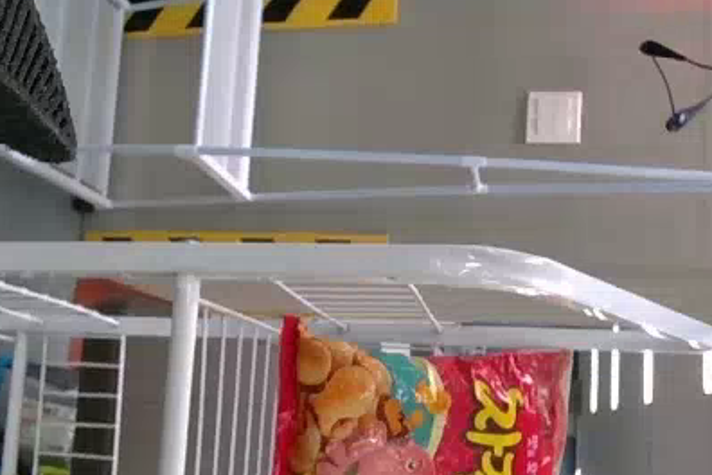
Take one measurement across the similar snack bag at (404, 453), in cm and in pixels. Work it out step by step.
Real span ~ 20.6 cm
Opposite edges: (277, 445), (558, 464)
Span in pixels = sqrt((558 - 277)**2 + (464 - 445)**2) = 282 px
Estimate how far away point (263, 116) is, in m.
1.77
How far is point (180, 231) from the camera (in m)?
1.78
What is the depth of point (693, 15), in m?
1.58
